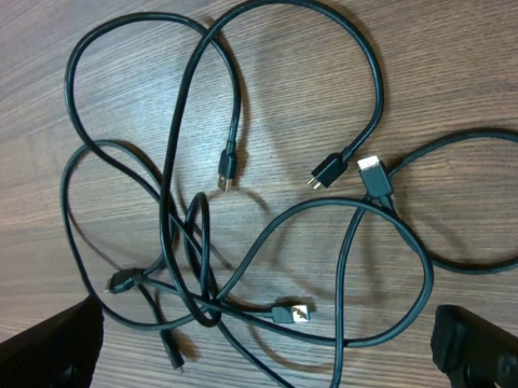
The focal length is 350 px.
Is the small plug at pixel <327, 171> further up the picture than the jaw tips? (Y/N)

Y

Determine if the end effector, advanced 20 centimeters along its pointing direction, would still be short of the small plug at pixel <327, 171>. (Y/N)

N

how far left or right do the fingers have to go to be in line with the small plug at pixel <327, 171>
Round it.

Right by 4 centimeters

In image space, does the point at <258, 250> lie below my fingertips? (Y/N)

N

